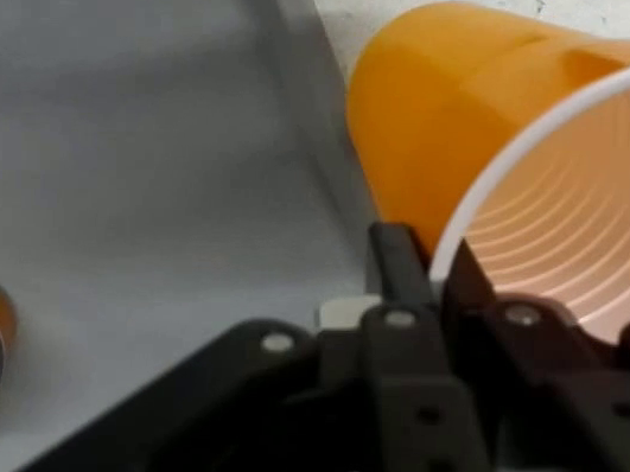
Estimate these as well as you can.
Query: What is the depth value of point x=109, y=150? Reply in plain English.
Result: The scene depth at point x=109, y=150 is 318 mm.
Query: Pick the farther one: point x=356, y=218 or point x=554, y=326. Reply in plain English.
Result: Of the pair point x=356, y=218 and point x=554, y=326, the one farther out is point x=356, y=218.
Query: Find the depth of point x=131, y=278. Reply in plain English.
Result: Looking through the camera, point x=131, y=278 is about 350 mm away.
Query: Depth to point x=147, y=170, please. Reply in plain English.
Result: The camera is separated from point x=147, y=170 by 324 mm.
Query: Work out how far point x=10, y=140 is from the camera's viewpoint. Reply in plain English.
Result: Relative to the camera, point x=10, y=140 sits at a depth of 310 mm.
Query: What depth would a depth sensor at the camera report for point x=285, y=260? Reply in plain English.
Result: From the look of it, point x=285, y=260 is 355 mm from the camera.
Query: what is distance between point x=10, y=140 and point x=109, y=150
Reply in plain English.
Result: The Euclidean distance from point x=10, y=140 to point x=109, y=150 measures 36 mm.
